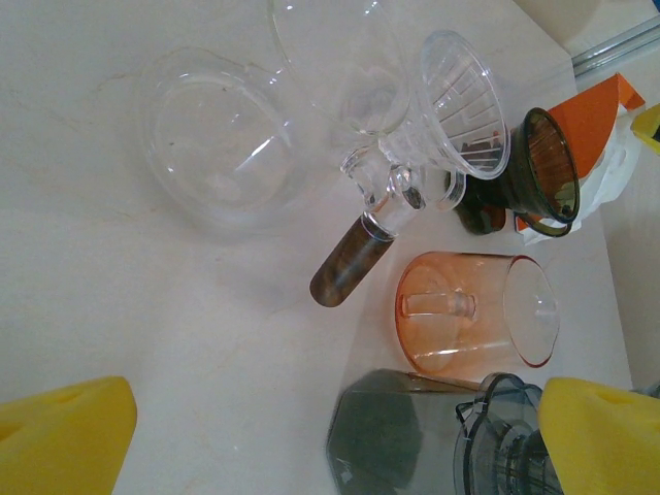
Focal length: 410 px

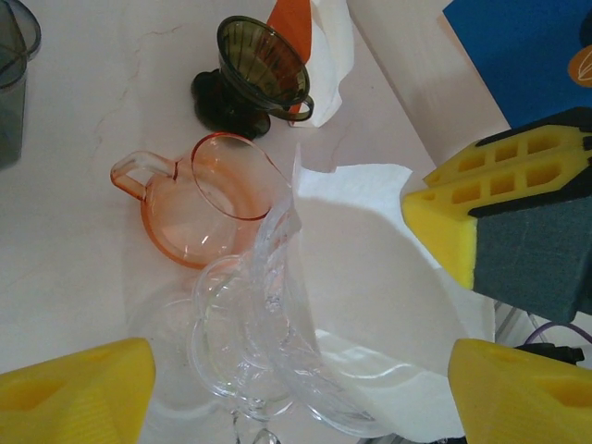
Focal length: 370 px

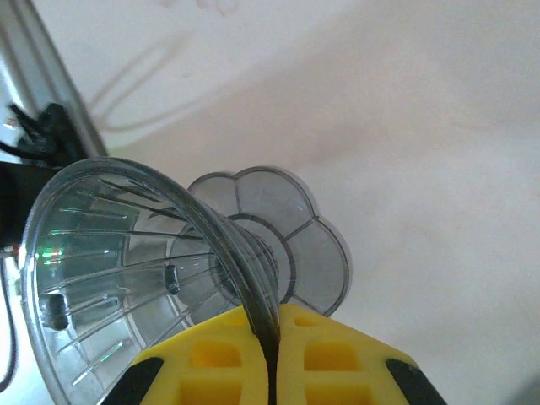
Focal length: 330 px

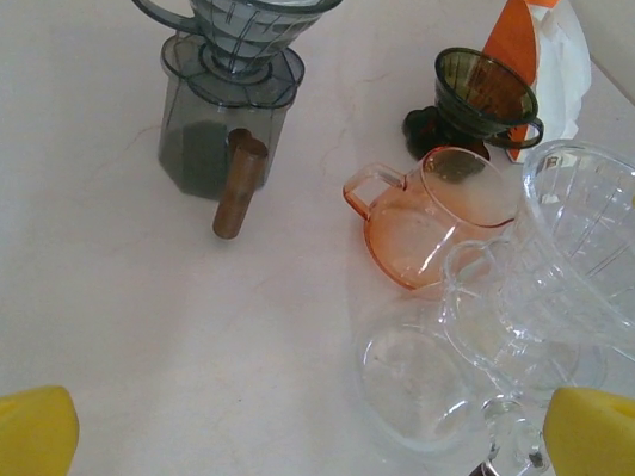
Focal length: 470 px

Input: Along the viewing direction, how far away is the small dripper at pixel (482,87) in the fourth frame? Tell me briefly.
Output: Depth: 18.7 inches.
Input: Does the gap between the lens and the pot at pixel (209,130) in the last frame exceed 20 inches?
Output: no
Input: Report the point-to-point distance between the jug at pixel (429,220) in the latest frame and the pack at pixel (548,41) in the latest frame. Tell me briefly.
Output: roughly 10.5 inches
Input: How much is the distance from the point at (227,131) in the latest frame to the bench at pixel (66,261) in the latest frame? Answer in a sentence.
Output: It comes to 5.4 inches.
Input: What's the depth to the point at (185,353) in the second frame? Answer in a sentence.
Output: The depth is 11.1 inches.
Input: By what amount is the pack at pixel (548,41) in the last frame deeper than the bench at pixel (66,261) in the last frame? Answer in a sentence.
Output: The pack at pixel (548,41) in the last frame sits 6.2 inches further back.
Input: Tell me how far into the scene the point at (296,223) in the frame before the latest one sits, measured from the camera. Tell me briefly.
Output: Estimated at 8.4 inches.
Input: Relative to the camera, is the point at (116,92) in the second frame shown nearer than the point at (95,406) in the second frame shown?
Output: no
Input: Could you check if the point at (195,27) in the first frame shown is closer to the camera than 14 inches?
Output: yes
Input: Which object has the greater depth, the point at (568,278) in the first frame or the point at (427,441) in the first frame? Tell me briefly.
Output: The point at (568,278) in the first frame, I'd say.
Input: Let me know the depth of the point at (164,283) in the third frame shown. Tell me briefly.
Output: 6.1 inches or so.
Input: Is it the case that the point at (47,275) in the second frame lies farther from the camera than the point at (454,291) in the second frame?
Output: yes
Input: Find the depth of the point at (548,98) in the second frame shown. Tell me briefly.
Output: 22.9 inches from the camera.
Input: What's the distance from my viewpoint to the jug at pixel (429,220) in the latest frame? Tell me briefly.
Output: 13.0 inches or so.
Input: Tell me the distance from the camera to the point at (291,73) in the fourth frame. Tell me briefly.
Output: Approximately 12.8 inches.
